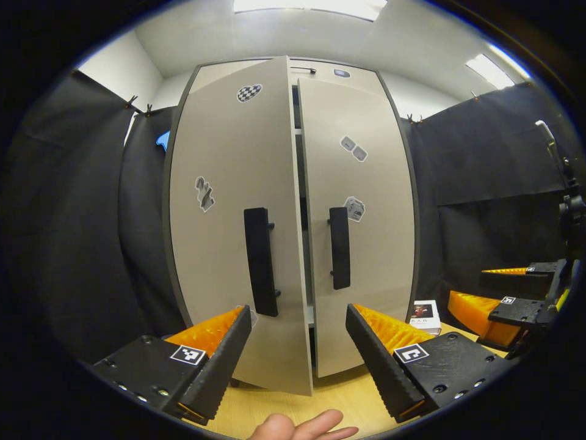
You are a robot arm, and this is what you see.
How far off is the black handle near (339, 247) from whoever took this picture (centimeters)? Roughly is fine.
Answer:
Depth: 26 centimeters.
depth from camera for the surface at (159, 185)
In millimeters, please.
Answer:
712 millimeters or so.
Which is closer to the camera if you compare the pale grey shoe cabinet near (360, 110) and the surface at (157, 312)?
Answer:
That's the pale grey shoe cabinet near (360, 110).
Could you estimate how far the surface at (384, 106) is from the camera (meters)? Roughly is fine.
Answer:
Estimated at 0.33 meters.
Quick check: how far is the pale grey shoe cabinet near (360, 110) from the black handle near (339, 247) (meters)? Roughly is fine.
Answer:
Around 0.29 meters.
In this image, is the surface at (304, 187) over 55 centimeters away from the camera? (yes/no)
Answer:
No
